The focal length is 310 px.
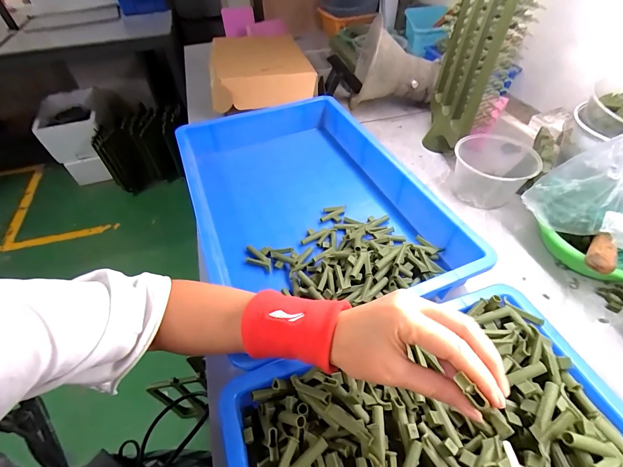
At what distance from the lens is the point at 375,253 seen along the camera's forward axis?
0.48 m

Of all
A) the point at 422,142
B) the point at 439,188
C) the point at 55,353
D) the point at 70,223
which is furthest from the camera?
the point at 70,223

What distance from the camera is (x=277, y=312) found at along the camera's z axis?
28.6cm

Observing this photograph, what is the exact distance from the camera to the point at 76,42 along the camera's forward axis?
161.8 cm

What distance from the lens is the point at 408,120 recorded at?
2.727 ft

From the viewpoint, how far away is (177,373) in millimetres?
807

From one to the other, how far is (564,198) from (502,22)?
0.29 meters

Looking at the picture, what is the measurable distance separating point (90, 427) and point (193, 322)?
0.67 meters

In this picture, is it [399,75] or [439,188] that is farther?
[399,75]

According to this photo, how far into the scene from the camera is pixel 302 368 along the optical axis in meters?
0.33

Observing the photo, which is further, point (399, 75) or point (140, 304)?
point (399, 75)

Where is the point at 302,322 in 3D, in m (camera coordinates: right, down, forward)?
(-0.008, 0.079, 0.274)

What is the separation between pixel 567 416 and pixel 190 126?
0.75 m

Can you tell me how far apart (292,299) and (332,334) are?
60 mm

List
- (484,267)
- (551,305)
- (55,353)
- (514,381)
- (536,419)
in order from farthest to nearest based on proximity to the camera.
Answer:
1. (551,305)
2. (484,267)
3. (514,381)
4. (536,419)
5. (55,353)

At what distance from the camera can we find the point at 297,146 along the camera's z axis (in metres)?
0.75

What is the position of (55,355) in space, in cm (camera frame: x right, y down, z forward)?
(-20.3, 9.7, 24.7)

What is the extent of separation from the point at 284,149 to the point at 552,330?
606mm

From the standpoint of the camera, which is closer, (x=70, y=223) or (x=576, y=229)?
(x=576, y=229)

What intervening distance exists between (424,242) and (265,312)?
32.0 centimetres

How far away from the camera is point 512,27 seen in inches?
18.95

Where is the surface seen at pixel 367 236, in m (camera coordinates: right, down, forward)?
(0.098, 0.005, 0.543)

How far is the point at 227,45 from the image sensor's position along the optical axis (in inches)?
40.47
